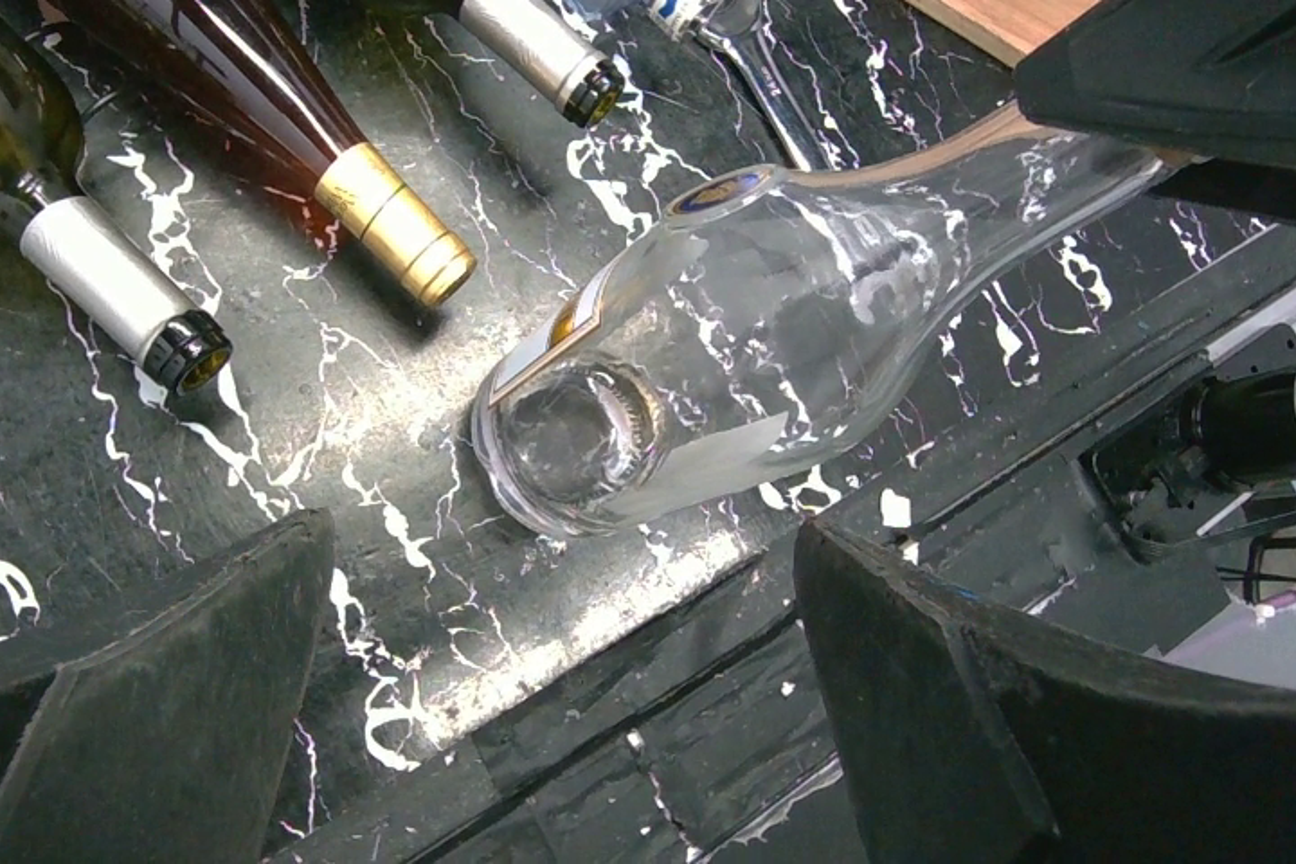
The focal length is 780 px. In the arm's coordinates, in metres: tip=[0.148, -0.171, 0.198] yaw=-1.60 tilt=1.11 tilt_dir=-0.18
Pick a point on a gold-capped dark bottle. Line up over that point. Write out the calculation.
Gold-capped dark bottle: at (218, 45)
Going straight down, the gripper lands at: (439, 570)
Error right in the image ~ -0.094 m
Error up in the image ~ 0.186 m
Image right, in the arm's axes = (cos(yaw), sin(yaw)) = (cos(-1.60), sin(-1.60)) = (-0.029, -1.000)
Image up, in the arm's axes = (-sin(yaw), cos(yaw)) = (1.000, -0.029)
Move = error right * image right + error up * image up = -0.094 * (-0.029, -1.000) + 0.186 * (1.000, -0.029) = (0.189, 0.089) m
New position = tip + move = (0.148, -0.171) + (0.189, 0.089) = (0.337, -0.082) m
Distance to move = sqrt(0.189**2 + 0.089**2) = 0.209 m
Lined up to begin with (within 0.02 m)? 0.209 >= 0.02, so no
